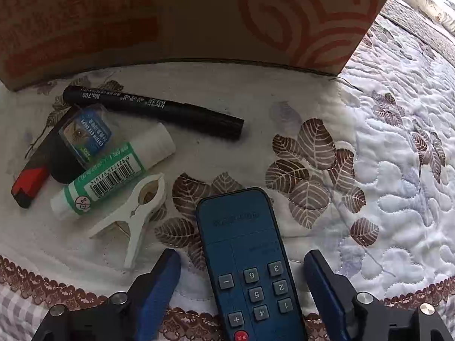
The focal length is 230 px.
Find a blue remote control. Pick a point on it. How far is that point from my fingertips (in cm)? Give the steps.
Where the fingertips would meet: pixel (239, 253), depth ≈ 13.1 cm
Blue remote control: pixel (245, 256), depth ≈ 10.8 cm
Ahead = object depth - fingertip depth = 10.8 - 13.1 = -2.3 cm
Right of the fingertips ≈ 0.3 cm
Down from the fingertips ≈ -0.5 cm
Distance = √(ahead² + right² + down²) = √((-2.3)² + 0.3² + (-0.5)²) = 2.4 cm
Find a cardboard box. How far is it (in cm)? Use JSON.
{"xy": [247, 3], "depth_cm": 10.2}
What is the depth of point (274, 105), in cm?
14.4
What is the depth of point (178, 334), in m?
0.10
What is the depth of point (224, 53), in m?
0.14
